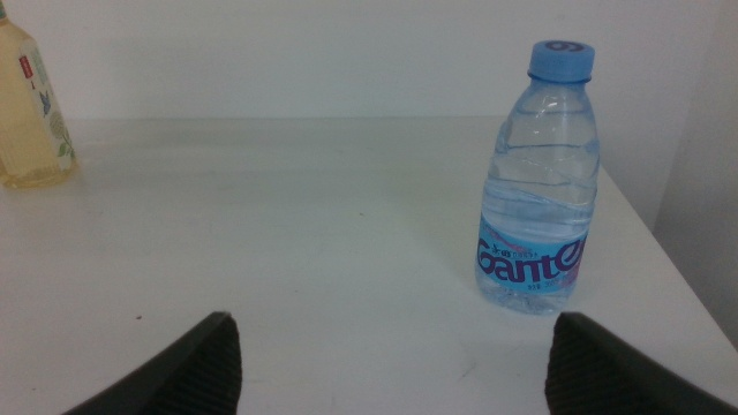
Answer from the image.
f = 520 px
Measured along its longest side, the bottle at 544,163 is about 16.7 cm.
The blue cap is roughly 2.9 cm across.
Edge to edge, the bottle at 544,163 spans 5.9 cm.
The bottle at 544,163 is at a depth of 28.7 cm.
